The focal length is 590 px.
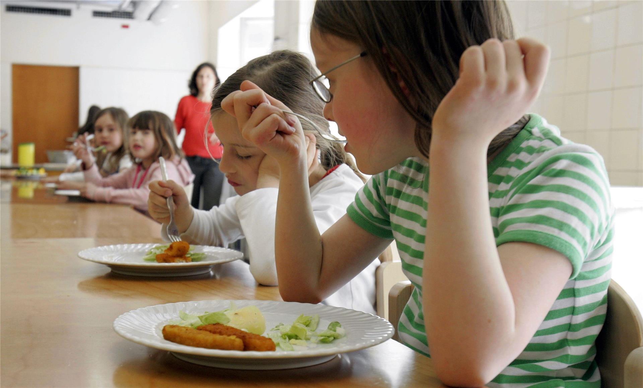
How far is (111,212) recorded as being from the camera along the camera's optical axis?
7.37 ft

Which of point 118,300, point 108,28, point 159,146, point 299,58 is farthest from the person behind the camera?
point 108,28

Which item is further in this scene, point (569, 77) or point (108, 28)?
point (108, 28)

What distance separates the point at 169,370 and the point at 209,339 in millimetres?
49

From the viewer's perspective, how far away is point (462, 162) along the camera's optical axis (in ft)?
1.61

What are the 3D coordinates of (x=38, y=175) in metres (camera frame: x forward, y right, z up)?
(4.30, -2.07, 0.13)

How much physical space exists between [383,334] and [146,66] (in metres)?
8.34

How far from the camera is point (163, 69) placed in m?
8.30

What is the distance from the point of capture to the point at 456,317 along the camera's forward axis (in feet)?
1.62

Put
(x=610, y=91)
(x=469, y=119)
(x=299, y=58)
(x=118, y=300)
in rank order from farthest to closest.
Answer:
(x=610, y=91) > (x=299, y=58) > (x=118, y=300) > (x=469, y=119)

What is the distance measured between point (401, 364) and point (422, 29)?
1.14 ft

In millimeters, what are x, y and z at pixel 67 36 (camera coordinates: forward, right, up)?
(8102, -3507, 2173)

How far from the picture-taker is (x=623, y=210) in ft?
4.77

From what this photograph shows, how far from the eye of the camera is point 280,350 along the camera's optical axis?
531mm

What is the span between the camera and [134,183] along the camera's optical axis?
311cm

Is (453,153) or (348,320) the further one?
(348,320)

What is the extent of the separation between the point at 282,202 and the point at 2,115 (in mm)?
8588

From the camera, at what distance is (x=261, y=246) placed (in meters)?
1.05

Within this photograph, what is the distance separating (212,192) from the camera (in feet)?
15.2

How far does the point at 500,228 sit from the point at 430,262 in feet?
0.40

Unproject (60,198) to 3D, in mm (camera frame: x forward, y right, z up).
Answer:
(2824, -1255, -19)

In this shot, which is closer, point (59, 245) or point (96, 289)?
point (96, 289)

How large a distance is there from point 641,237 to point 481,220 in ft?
3.67
